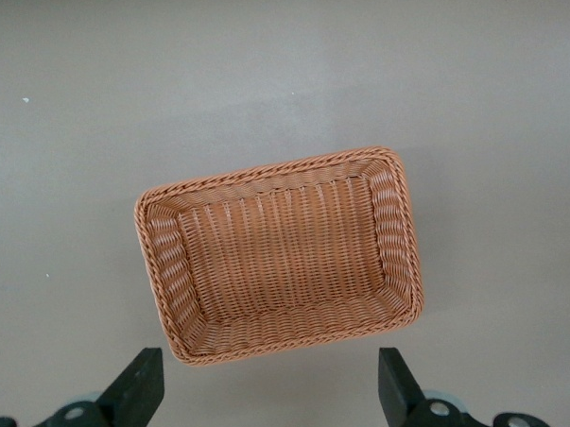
(1) Quick one: depth of the brown basket @ column 273, row 172?
Solution: It's 0.425 metres away.
(2) How far back from the lens is the spot at column 146, row 65?
Solution: Close to 0.462 metres.
(3) I want to know how far the spot at column 477, row 120 is from the camera.
Solution: It's about 0.475 metres away.
(4) Is the spot at column 128, row 108 nearer than 1.1 metres to the camera or not?
Solution: Yes
(5) What depth does the camera see the spot at column 176, row 355 at?
Solution: About 0.456 metres.
(6) What's the depth of the spot at column 499, row 328 in this frame?
Solution: That's 0.521 metres.
(7) From the camera, how far is the spot at column 154, row 112?
Solution: Around 0.471 metres.
